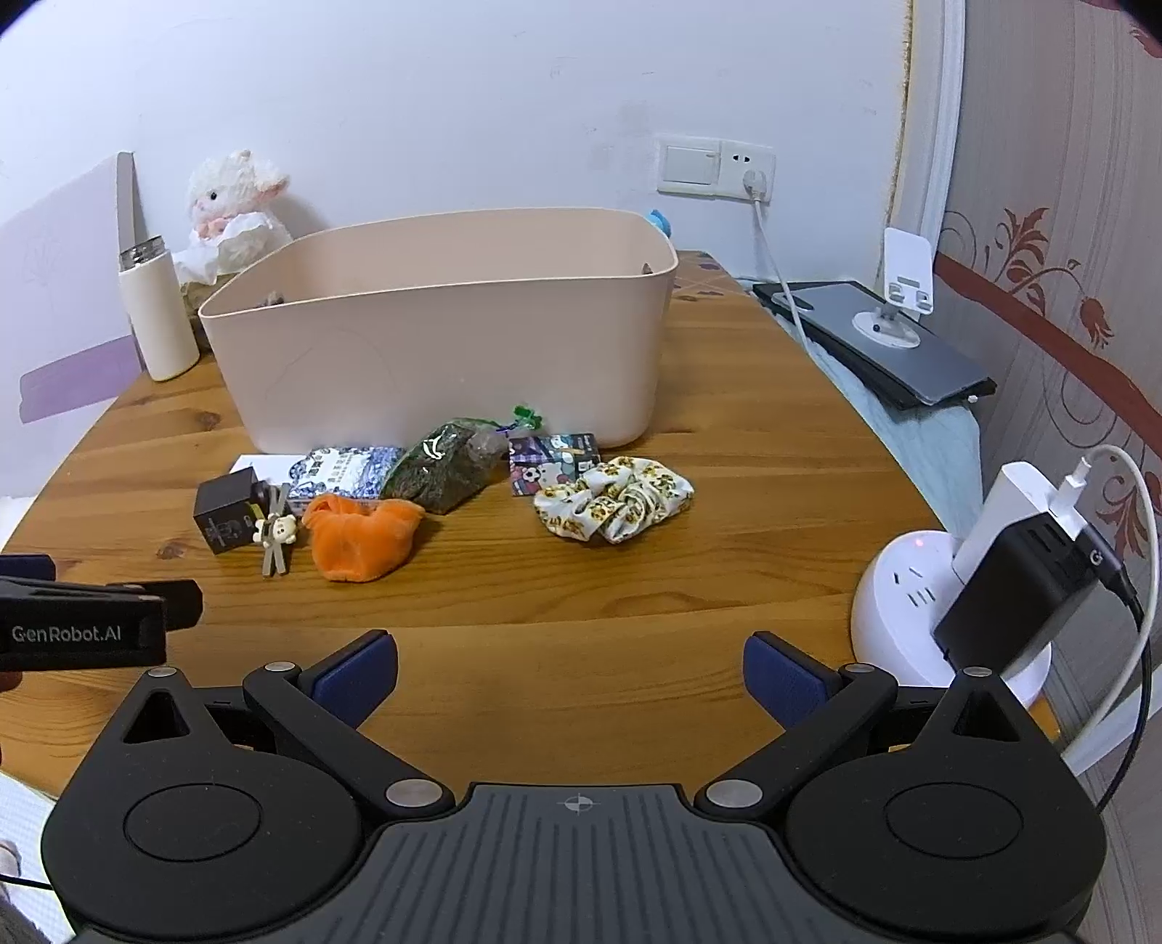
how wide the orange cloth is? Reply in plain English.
From the image, the width of the orange cloth is estimated at 4cm.
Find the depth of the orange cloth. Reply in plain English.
In this image, the depth of the orange cloth is roughly 25cm.
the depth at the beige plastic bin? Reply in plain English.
In this image, the depth of the beige plastic bin is roughly 26cm.
